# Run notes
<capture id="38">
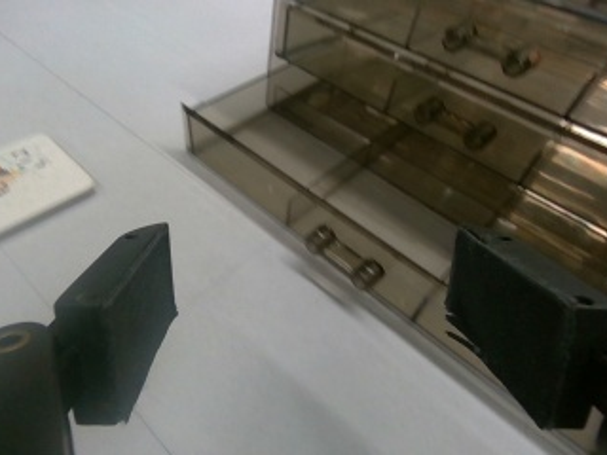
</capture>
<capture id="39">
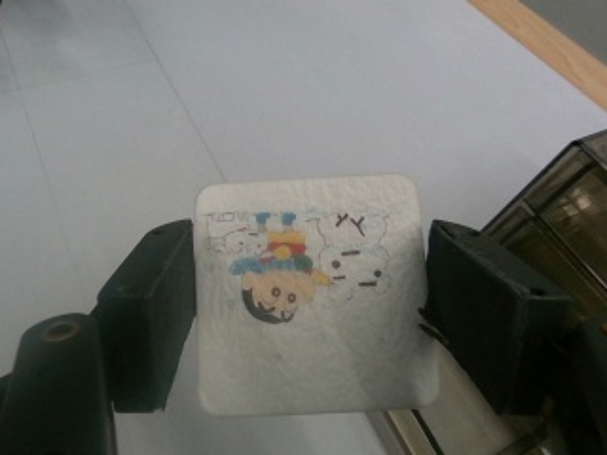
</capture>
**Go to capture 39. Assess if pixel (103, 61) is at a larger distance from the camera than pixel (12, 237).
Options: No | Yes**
Yes

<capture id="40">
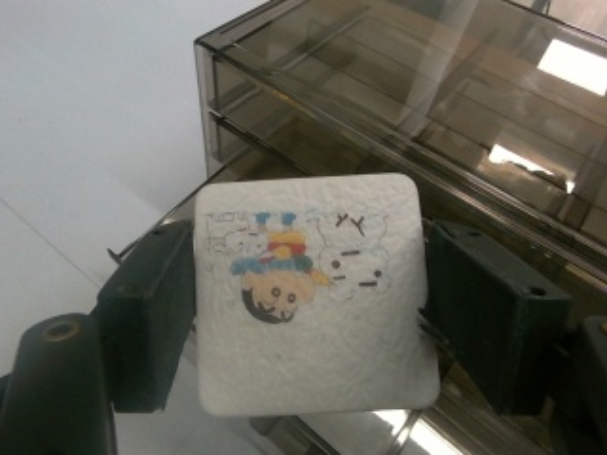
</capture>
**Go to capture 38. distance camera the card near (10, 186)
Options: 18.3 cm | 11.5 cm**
18.3 cm

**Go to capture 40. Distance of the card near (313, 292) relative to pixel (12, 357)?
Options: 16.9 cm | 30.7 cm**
16.9 cm

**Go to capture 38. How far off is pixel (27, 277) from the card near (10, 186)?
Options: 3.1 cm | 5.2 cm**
5.2 cm

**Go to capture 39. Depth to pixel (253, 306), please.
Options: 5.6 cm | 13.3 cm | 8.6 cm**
8.6 cm

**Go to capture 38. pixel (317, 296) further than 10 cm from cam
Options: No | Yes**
Yes

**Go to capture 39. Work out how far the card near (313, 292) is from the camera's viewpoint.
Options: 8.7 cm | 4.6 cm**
8.7 cm

